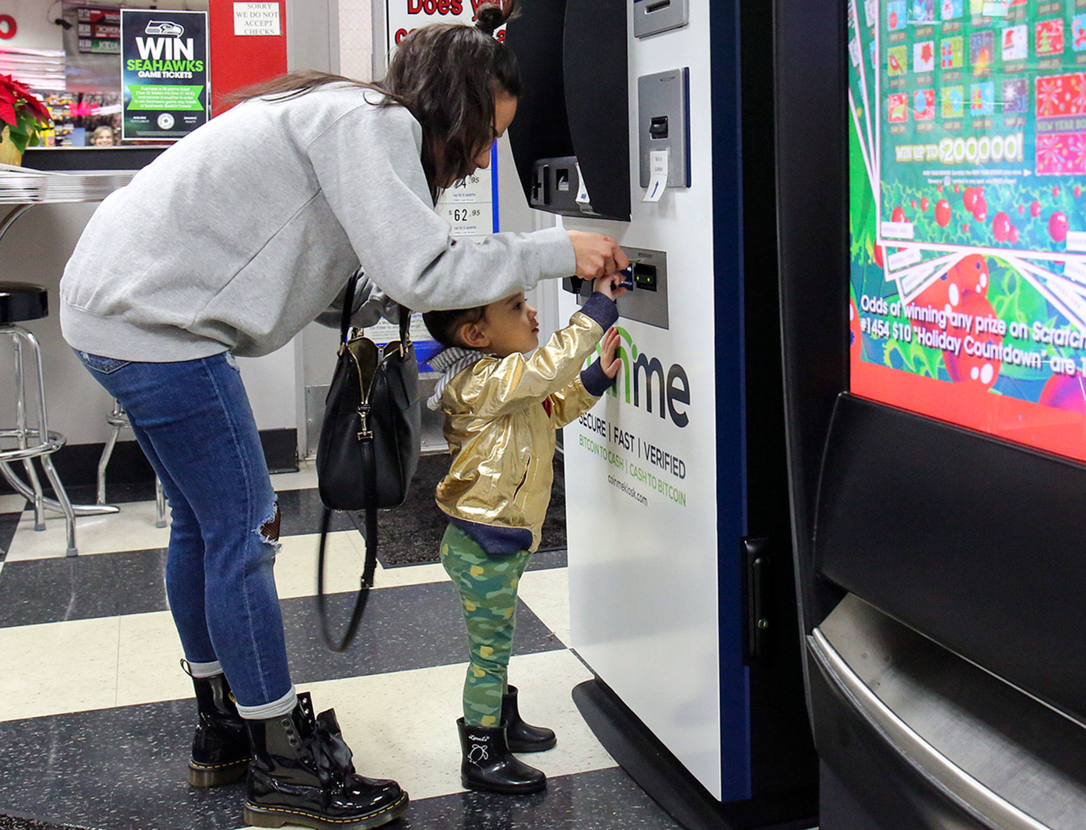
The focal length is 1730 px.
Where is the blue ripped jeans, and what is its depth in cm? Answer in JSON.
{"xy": [210, 514], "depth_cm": 302.4}
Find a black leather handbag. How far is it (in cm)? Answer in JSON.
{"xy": [366, 443], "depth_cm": 307.3}
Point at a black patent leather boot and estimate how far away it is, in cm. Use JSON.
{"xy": [217, 735], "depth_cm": 327.9}
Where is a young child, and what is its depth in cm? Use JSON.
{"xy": [506, 494], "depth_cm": 312.6}
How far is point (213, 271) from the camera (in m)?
2.89
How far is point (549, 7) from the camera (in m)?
3.30
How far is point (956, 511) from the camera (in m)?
2.21
